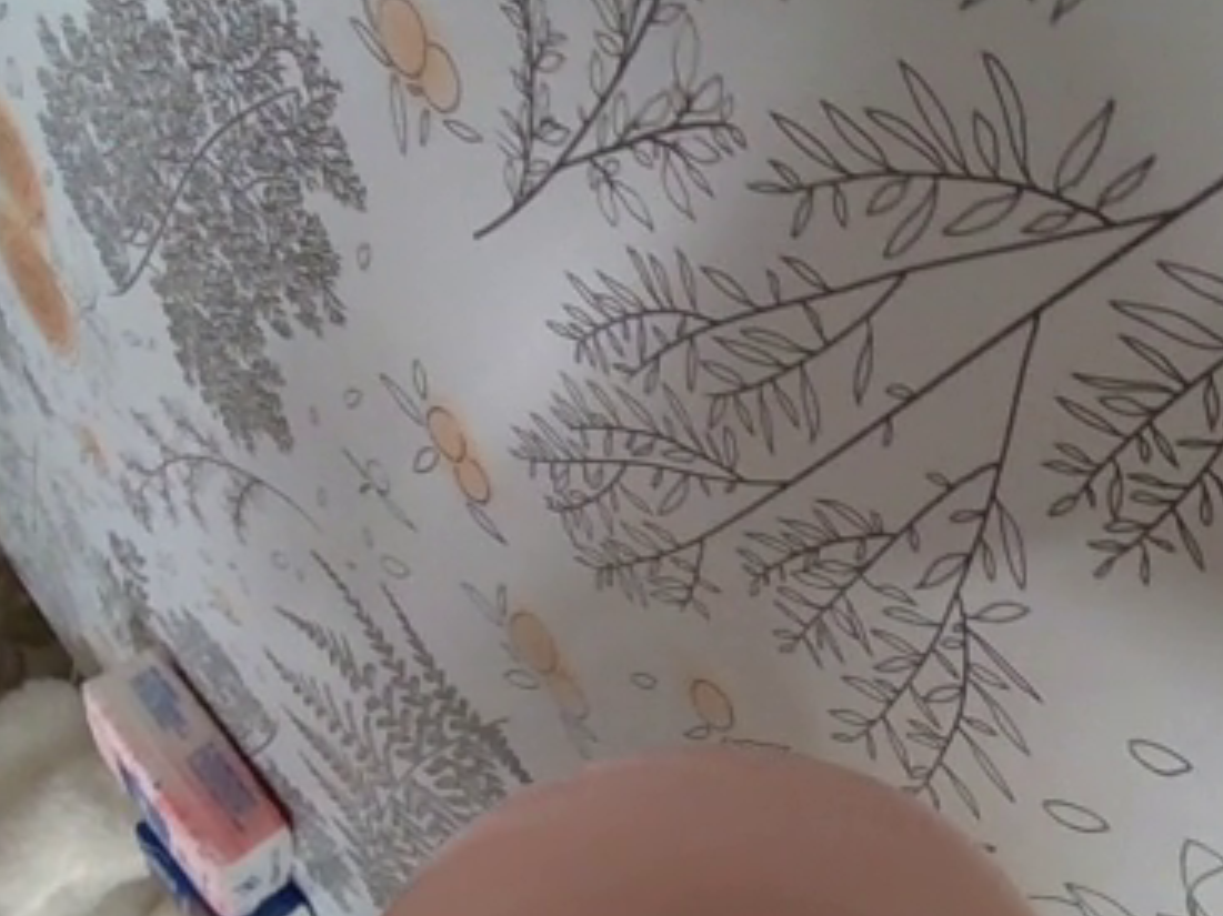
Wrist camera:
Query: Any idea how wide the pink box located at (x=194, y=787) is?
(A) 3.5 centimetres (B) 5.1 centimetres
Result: (A) 3.5 centimetres
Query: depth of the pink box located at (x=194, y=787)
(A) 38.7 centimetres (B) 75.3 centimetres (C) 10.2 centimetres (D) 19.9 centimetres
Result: (A) 38.7 centimetres
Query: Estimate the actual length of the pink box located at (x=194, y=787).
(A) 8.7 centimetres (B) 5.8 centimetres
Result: (A) 8.7 centimetres
